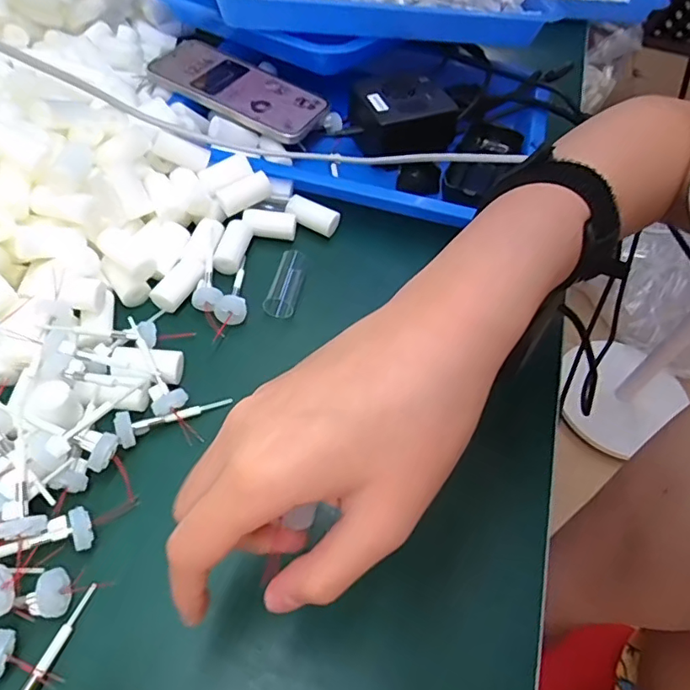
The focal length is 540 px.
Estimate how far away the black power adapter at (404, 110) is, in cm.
48.8
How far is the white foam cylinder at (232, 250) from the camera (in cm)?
40.2
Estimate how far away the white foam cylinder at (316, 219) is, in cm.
42.1
